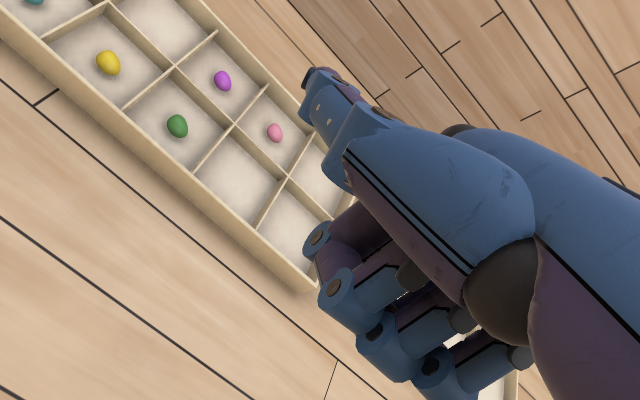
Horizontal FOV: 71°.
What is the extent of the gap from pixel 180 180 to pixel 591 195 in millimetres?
395

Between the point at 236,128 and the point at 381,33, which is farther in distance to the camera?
the point at 381,33

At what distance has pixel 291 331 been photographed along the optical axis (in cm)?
47.6

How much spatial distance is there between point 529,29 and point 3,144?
36.24 inches

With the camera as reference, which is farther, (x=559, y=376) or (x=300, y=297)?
(x=300, y=297)

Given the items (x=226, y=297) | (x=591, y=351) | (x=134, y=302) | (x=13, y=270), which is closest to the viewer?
(x=591, y=351)

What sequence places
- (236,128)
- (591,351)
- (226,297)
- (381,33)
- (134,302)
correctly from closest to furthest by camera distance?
1. (591,351)
2. (134,302)
3. (226,297)
4. (236,128)
5. (381,33)

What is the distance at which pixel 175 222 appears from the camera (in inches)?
17.02

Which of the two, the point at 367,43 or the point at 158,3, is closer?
the point at 158,3

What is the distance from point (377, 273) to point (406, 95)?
1033 millimetres

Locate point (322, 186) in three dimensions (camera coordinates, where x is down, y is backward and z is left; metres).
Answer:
(-0.018, -0.583, -0.003)

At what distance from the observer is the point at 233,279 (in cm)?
45.2

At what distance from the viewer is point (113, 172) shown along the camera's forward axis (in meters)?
0.409

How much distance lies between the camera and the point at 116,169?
41.2 centimetres

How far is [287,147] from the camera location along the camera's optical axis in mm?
566

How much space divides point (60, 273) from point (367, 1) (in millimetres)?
853

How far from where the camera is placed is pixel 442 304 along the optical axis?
0.393 feet

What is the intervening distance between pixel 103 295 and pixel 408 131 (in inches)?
13.28

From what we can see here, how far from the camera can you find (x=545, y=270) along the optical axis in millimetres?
77

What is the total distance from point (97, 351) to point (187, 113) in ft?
0.823

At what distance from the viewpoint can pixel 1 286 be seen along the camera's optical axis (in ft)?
1.059

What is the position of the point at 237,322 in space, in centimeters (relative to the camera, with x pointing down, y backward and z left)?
(12.0, -43.8, 8.1)

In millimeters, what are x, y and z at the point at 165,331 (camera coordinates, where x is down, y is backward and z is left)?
(114, -389, 134)
